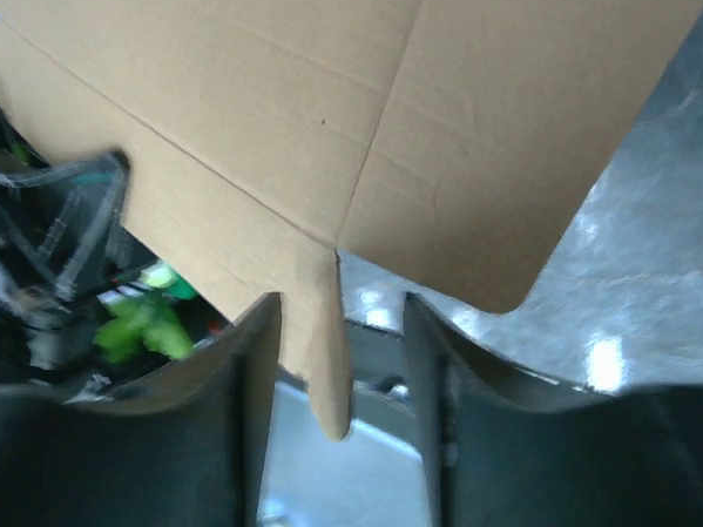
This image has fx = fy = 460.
<question>What is the Euclidean distance from the gripper fingertips to the box @ (x=421, y=119)? (in millimeters) Roughly is fine. Leave out the unit.</question>
<answer>63</answer>
